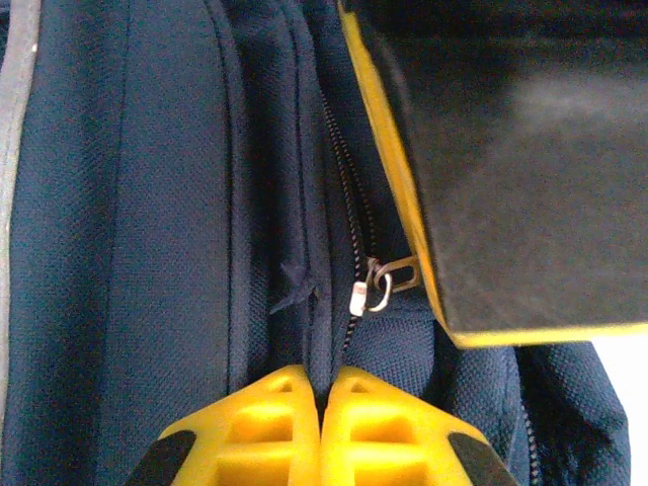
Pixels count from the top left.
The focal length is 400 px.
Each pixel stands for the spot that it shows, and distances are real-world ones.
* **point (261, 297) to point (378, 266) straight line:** 2.8cm
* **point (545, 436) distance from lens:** 9.6cm
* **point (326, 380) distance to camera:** 8.1cm
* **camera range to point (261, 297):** 9.3cm
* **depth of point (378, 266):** 8.9cm
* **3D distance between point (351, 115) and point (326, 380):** 6.5cm
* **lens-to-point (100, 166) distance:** 9.9cm
